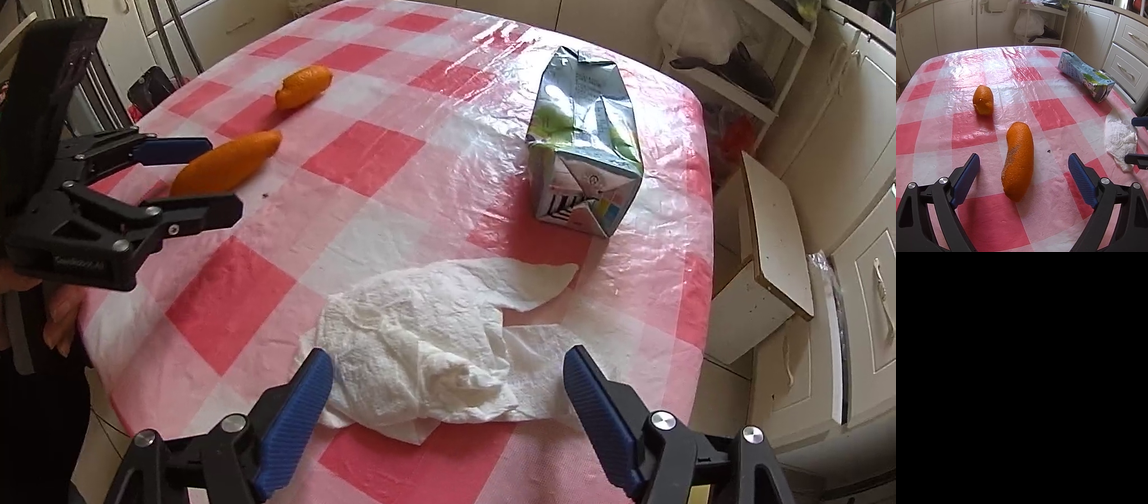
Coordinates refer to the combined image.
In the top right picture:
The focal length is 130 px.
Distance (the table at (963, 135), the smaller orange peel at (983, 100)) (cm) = 5
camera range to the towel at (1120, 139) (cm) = 15
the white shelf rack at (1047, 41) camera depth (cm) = 85
